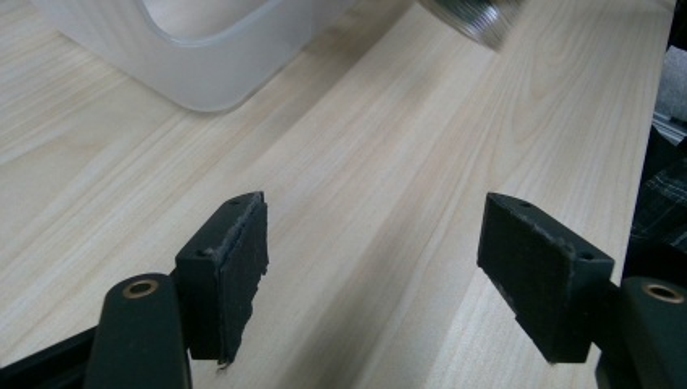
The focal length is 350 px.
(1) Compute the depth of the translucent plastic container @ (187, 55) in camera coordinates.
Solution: 0.140 metres
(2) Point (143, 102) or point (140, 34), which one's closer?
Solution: point (140, 34)
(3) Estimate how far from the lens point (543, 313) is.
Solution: 0.075 metres
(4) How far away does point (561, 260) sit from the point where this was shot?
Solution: 0.069 metres
